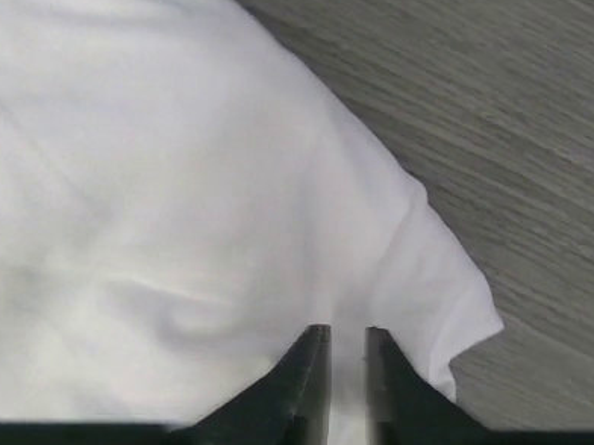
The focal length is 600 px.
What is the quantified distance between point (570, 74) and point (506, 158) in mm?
33

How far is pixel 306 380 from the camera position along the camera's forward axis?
0.338 ft

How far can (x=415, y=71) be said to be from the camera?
18.2 cm

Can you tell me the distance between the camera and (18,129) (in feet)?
0.481

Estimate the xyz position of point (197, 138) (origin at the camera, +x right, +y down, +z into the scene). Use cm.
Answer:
(-2.4, -2.0, 14.9)

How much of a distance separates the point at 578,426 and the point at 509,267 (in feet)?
0.211

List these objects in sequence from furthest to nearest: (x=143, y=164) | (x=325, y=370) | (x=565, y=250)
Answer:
(x=565, y=250), (x=143, y=164), (x=325, y=370)

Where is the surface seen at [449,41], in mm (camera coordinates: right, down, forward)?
(47, -55, 182)

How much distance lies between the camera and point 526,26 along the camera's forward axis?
18.3cm

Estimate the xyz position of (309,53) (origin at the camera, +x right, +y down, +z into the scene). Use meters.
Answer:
(0.004, -0.050, 0.180)

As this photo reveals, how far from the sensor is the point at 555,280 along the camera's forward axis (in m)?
0.190

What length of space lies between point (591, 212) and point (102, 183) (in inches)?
5.91

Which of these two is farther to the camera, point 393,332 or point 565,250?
point 565,250

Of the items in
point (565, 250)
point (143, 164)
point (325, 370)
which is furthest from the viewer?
point (565, 250)

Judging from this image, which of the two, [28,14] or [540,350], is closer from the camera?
[28,14]

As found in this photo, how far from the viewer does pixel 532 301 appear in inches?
7.50

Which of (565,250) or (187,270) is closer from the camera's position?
(187,270)

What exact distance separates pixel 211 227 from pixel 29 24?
0.063m

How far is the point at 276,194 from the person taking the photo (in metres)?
0.153

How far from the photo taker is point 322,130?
15.5 centimetres

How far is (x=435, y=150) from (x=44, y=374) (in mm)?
127

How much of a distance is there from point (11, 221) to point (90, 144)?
26mm

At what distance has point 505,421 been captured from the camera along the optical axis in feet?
0.635
